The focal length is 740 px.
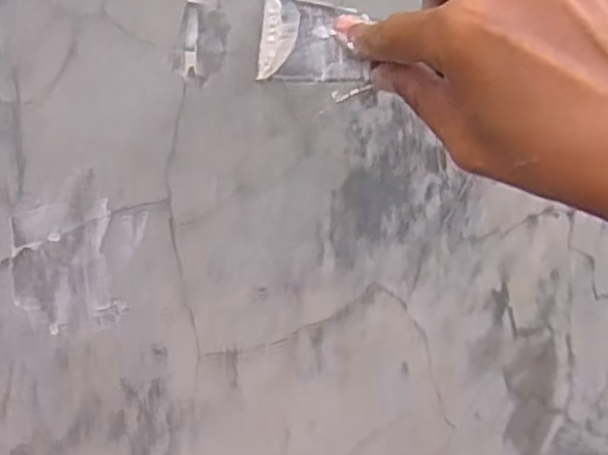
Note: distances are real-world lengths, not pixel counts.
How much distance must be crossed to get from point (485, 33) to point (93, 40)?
15.3 centimetres

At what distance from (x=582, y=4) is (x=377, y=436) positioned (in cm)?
29.9

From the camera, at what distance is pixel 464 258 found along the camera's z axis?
0.469m

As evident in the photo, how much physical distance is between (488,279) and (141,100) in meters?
0.276

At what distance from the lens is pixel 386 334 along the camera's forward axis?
43.6 cm

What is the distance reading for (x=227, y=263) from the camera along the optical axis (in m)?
0.353

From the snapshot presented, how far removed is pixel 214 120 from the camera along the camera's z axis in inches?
13.12

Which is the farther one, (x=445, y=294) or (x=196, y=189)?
(x=445, y=294)

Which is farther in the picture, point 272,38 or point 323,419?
point 323,419

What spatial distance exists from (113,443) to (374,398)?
0.553ft

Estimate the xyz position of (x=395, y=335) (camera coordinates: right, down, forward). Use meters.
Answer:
(0.054, 0.064, 0.441)

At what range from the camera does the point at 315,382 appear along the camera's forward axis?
0.406 meters

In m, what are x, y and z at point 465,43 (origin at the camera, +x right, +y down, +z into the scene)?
(0.051, -0.058, 0.233)

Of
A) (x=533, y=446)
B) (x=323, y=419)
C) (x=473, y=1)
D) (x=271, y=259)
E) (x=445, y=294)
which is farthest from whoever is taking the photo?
(x=533, y=446)

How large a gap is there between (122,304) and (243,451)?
115mm

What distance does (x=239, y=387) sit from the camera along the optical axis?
0.375 m

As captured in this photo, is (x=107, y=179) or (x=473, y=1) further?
(x=107, y=179)

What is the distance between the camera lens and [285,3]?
32.7 centimetres

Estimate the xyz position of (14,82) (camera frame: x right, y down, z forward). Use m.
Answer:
(-0.109, -0.054, 0.273)

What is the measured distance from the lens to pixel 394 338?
0.441m

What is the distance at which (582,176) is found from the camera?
0.230 meters

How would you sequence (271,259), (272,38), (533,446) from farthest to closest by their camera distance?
(533,446), (271,259), (272,38)

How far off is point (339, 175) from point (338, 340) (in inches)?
3.67
